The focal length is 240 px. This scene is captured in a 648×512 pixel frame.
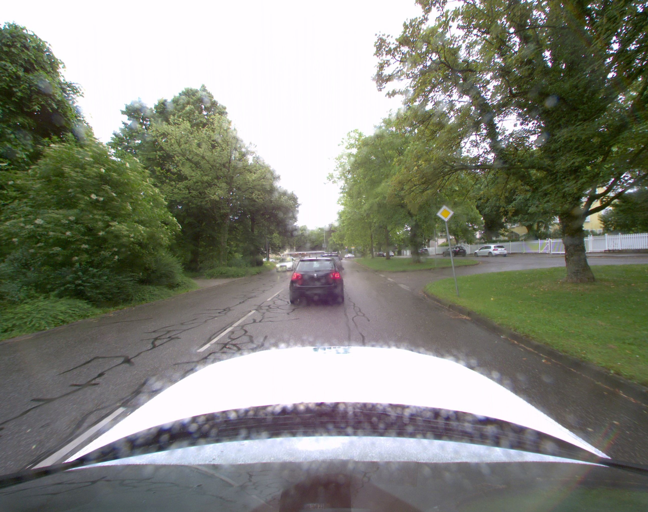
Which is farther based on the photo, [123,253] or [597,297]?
[123,253]

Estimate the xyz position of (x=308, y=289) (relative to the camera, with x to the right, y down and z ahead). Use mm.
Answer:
(-598, 1043, 7241)

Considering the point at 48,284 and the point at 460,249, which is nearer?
the point at 48,284

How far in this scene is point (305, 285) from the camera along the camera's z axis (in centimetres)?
734

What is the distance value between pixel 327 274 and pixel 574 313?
18.8ft

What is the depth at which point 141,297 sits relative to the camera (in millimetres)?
9364

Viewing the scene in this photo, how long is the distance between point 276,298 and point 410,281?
728 cm

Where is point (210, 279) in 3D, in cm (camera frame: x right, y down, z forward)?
(-954, 197, 1960)

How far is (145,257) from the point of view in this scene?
917cm

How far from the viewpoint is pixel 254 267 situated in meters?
25.7

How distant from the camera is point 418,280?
12.7 metres

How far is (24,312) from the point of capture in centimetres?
605

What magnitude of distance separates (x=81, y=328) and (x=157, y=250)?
3.40m

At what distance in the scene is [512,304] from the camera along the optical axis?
603cm

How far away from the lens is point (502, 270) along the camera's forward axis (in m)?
13.9

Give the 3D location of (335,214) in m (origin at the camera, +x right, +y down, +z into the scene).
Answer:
(1.23, -6.63, 40.21)

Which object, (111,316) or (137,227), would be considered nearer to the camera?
(111,316)

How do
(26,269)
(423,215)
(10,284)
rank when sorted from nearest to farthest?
(10,284) → (26,269) → (423,215)

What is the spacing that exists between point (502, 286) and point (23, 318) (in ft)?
45.6

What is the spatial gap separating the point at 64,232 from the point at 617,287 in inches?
630

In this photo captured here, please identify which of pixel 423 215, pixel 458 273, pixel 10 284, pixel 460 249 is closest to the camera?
pixel 10 284

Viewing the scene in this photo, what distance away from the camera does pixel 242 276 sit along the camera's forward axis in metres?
20.6

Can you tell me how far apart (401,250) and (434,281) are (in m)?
68.3
